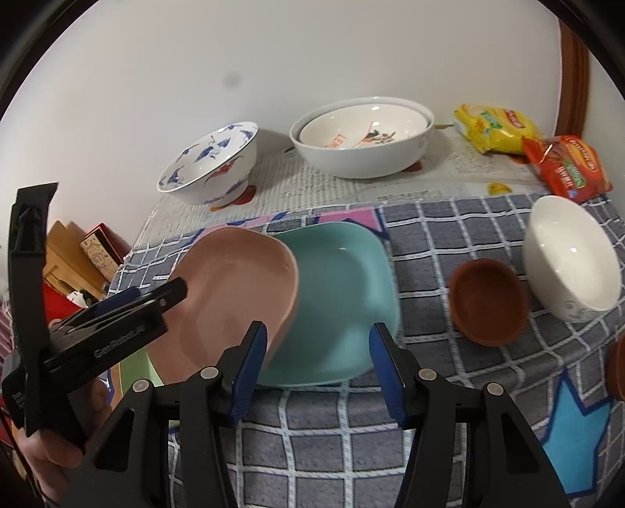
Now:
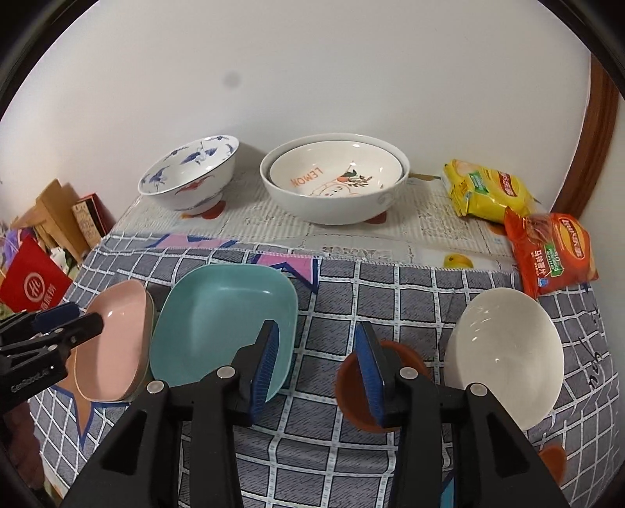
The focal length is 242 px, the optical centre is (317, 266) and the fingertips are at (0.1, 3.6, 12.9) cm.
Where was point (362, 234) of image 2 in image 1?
[407, 181]
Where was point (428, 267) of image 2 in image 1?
[477, 197]
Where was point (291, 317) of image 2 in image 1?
[378, 263]
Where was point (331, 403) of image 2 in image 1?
[442, 339]
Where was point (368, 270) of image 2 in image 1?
[428, 208]
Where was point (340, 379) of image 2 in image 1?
[453, 304]
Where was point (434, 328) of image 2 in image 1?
[502, 247]
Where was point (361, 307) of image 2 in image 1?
[435, 241]
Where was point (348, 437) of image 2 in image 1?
[471, 366]
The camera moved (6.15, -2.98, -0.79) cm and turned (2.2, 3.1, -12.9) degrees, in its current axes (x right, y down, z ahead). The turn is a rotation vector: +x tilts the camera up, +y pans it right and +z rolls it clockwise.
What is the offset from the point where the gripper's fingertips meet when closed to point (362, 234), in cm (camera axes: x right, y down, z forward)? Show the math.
Same point in image 1: (407, 181)
Lens distortion: too large to triangulate
Depth ~ 28.5 cm
Right of the camera ~ 5.4 cm
Down from the camera ~ -3.9 cm
From the fingertips = (right, down, depth) - fingertips = (5.4, -3.9, 28.5) - (0.1, 3.6, 12.9) = (5.3, -7.5, 15.6) cm
Is that point where the fingertips would close? no
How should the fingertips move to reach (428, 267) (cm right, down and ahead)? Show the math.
Same point in image 1: (477, 197)
Lens distortion: too large to triangulate
Depth ~ 24.2 cm
Right of the camera ~ 11.9 cm
Down from the camera ~ 0.2 cm
From the fingertips = (right, down, depth) - fingertips = (11.9, 0.2, 24.2) - (0.1, 3.6, 12.9) = (11.8, -3.4, 11.3) cm
Is that point where the fingertips would close? no
